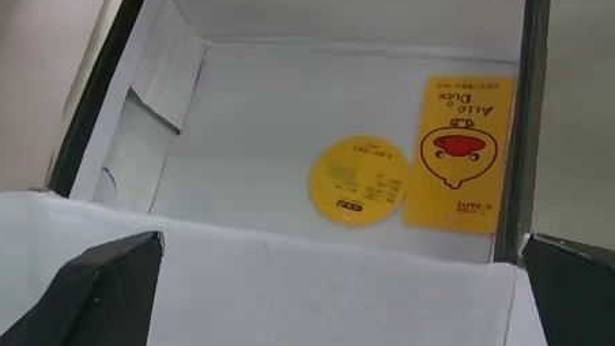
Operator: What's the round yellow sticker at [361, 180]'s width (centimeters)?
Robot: About 4.4 centimeters, judging by the image.
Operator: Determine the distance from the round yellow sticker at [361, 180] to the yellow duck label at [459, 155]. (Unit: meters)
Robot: 0.043 meters or so.
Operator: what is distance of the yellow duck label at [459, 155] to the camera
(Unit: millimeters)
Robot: It's about 231 millimeters away.
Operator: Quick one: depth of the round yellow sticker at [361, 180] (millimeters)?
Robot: Its depth is about 239 millimeters.
